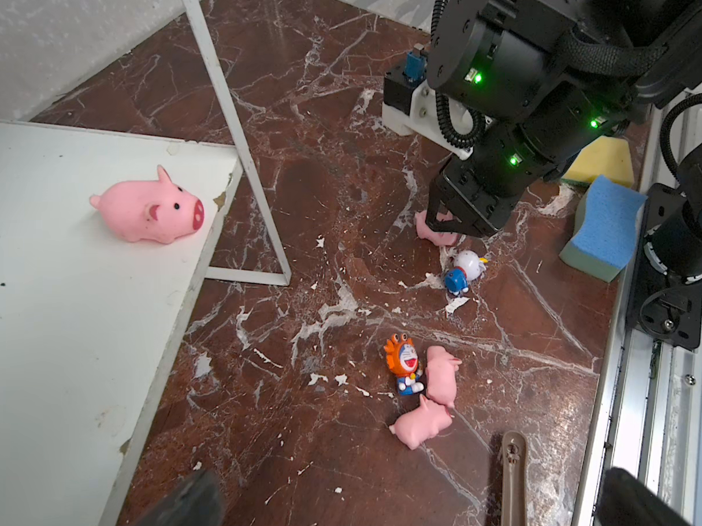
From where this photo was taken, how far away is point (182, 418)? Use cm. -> 35 centimeters.
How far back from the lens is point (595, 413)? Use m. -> 0.33 meters.
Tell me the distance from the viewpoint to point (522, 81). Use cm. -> 21 centimeters.
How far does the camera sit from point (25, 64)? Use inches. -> 22 inches.
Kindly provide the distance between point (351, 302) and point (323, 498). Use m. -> 0.16 meters.
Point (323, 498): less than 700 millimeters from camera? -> Yes.
